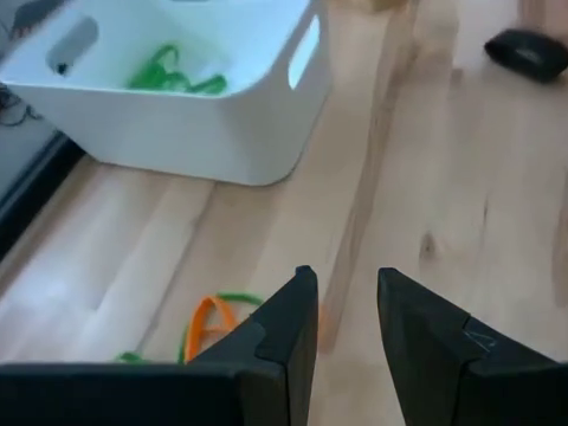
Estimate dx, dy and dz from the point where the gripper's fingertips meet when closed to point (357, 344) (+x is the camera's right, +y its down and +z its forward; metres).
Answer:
(0.018, 0.044, 0.076)

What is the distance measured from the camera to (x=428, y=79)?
0.275 meters

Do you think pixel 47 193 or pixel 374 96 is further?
pixel 47 193

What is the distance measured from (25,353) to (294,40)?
9.23 inches

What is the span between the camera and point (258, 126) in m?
0.211

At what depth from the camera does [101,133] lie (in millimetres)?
261

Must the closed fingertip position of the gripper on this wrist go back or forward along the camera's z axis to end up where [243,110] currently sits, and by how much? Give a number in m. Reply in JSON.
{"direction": "forward", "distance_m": 0.090}

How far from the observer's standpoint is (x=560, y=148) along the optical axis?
0.215 meters

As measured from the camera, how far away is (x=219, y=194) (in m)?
0.263

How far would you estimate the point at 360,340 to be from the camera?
18.6 cm

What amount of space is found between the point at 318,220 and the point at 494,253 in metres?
0.098

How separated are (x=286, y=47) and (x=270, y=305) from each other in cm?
16.4

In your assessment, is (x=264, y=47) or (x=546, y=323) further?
(x=264, y=47)

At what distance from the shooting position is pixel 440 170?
229 millimetres

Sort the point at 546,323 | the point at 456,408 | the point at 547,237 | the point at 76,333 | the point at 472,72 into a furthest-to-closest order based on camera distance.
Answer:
the point at 472,72 > the point at 76,333 > the point at 547,237 > the point at 546,323 > the point at 456,408

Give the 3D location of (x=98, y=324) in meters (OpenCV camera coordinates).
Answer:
(-0.107, 0.065, 0.229)

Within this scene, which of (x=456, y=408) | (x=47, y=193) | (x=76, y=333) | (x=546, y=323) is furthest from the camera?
(x=47, y=193)

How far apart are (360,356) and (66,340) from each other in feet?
0.552

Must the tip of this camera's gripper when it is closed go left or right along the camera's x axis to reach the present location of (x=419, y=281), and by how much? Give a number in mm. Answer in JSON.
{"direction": "right", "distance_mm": 52}

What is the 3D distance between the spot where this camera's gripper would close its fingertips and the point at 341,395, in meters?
0.092

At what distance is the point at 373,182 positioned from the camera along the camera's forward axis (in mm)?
236

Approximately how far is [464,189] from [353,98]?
11.2 centimetres

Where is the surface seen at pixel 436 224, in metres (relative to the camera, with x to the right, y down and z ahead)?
(0.086, 0.006, 0.210)

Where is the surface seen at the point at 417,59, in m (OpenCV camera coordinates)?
(0.104, -0.119, 0.291)

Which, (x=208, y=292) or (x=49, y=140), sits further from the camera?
(x=49, y=140)

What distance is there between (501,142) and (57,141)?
0.324m

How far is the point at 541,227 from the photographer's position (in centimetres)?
19.2
